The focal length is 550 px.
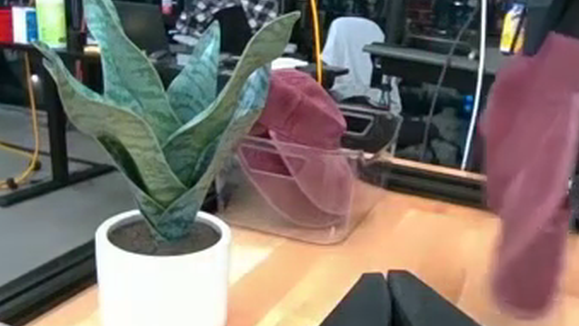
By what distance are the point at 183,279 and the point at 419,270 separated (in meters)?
0.258

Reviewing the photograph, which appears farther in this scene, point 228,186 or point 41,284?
point 228,186

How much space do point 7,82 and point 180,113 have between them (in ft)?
13.960

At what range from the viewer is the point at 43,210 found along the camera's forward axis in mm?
2732

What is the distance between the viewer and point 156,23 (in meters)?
2.693

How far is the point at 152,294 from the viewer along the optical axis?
37.7cm

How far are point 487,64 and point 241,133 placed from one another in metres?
0.879

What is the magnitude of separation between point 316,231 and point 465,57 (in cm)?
74.5

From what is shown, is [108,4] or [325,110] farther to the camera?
[325,110]

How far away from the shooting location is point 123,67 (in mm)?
359

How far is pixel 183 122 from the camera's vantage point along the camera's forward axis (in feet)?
1.234

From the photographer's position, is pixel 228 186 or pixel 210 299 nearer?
pixel 210 299

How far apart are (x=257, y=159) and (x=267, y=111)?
0.050 meters

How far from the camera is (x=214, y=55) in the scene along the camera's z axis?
1.274ft

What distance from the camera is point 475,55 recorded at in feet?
3.799

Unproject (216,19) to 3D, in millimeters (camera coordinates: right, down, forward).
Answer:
(-341, -673, 2700)

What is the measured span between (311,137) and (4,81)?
13.600 ft

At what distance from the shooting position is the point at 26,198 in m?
2.853

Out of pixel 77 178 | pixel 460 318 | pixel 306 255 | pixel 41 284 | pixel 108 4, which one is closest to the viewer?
pixel 460 318

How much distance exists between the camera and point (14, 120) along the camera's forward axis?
4043mm

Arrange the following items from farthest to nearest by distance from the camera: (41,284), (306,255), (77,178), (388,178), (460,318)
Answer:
(77,178) > (388,178) > (306,255) > (41,284) > (460,318)

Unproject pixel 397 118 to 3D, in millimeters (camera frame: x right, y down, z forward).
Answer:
(145, -58, 737)

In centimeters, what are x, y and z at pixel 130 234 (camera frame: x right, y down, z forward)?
(-11.7, 5.4, 41.6)
